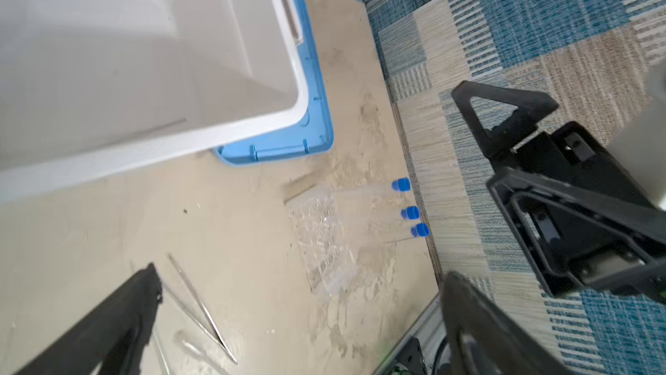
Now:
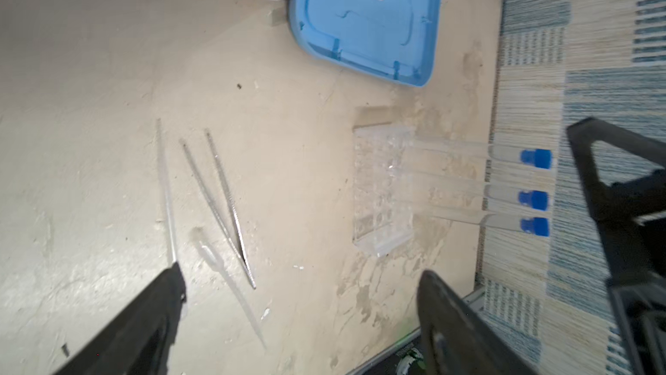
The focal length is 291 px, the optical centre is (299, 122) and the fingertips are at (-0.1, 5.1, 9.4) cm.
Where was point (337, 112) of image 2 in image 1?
[268, 195]
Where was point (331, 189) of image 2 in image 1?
[279, 257]
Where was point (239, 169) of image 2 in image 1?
[200, 273]
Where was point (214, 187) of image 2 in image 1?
[184, 295]
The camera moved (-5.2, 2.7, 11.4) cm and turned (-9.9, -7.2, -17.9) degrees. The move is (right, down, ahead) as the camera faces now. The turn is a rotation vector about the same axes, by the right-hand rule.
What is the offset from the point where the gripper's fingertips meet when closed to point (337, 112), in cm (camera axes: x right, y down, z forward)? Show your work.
Same point in image 1: (268, 195)
Lens distortion: small
With the camera's turn undone = (268, 195) rotated by (9.9, 7.2, 17.9) degrees = (292, 137)
Shift in x = 292 - 337 = -45 px
Pixels from centre = 292 - 299 = -7 px
Depth = (focal length * move right - pixels from centre * move ahead) / shift = (291 * (-5.2) - (-7) * 11.4) / (-45) = (-1513.2 - (-79.8)) / (-45) = -1433.4 / (-45) = 31.9 cm
Right of the camera = (x - centre x) * depth / focal length = (337 - 299) * 31.9 / 291 = 4.2 cm
Down from the camera = (y - centre y) * depth / focal length = (112 - 122) * 31.9 / 291 = -1.1 cm
Offset = (right, down, depth) - fingertips = (4.2, -1.1, 31.9) - (-0.1, 5.1, 9.4) = (4.3, -6.2, 22.5) cm
Between the fingers? no
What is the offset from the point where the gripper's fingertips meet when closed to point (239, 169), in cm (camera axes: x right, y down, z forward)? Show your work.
Same point in image 1: (200, 273)
Lens distortion: small, but non-square pixels can throw off triangulation
Depth: about 25.3 cm
Right of the camera: about -5.3 cm
Down from the camera: about 3.9 cm
Offset = (right, down, depth) - fingertips = (-5.3, 3.9, 25.3) - (-0.1, 5.1, 9.4) = (-5.2, -1.2, 15.9) cm
Between the fingers? no
